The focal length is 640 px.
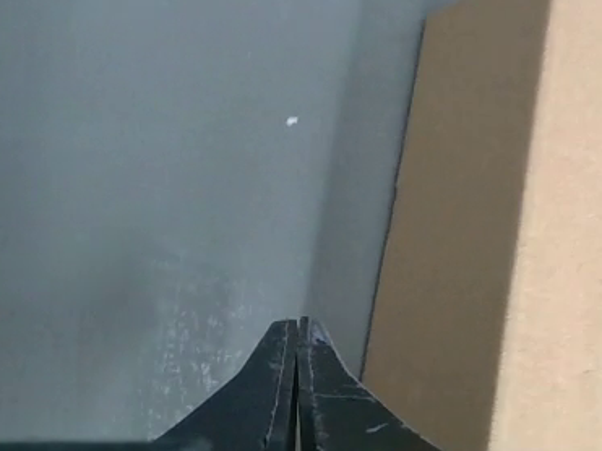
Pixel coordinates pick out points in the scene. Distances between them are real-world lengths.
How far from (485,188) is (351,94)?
0.062 meters

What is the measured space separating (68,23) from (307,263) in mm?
102

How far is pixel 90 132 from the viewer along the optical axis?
0.178 meters

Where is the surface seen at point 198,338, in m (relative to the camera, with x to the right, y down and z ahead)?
(-0.031, 0.034, 0.190)

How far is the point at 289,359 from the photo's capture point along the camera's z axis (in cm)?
11.5

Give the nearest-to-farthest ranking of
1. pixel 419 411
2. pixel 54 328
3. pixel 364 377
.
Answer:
1. pixel 54 328
2. pixel 419 411
3. pixel 364 377

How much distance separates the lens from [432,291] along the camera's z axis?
200 mm

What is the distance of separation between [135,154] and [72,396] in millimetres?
70

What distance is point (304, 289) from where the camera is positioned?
21.0 centimetres

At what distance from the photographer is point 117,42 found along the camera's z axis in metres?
0.184

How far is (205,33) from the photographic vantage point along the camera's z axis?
0.651ft

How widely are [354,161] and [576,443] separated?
0.374ft

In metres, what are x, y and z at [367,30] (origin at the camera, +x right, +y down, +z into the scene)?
(0.024, -0.070, 0.231)

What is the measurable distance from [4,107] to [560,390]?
172 mm

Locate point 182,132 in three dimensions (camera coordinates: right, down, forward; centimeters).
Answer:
(-3.6, -2.8, 19.2)

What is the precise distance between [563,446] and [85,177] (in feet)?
0.512

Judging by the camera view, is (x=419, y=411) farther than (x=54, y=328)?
Yes

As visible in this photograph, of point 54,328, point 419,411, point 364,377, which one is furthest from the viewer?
point 364,377

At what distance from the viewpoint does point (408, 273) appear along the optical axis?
0.699 ft

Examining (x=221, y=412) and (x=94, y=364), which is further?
(x=94, y=364)

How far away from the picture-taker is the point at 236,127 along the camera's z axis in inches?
7.93

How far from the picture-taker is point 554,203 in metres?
0.182
